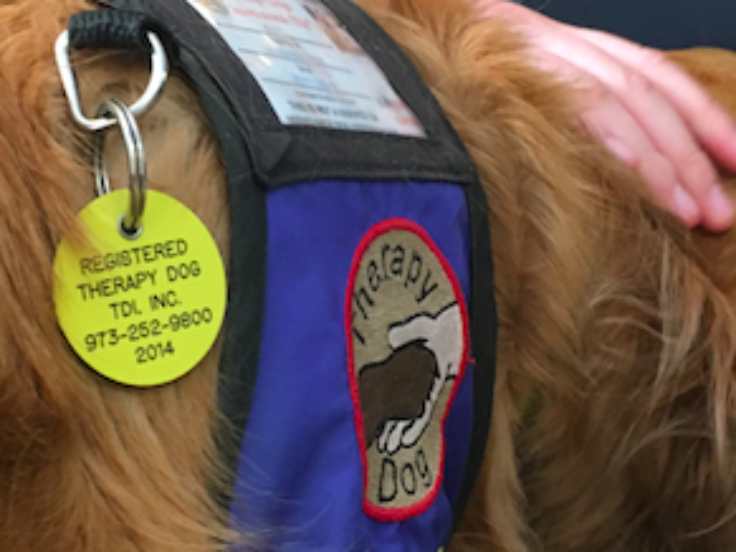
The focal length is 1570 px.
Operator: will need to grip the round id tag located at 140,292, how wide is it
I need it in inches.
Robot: 1.3
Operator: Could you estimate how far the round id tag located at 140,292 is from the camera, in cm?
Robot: 30.0
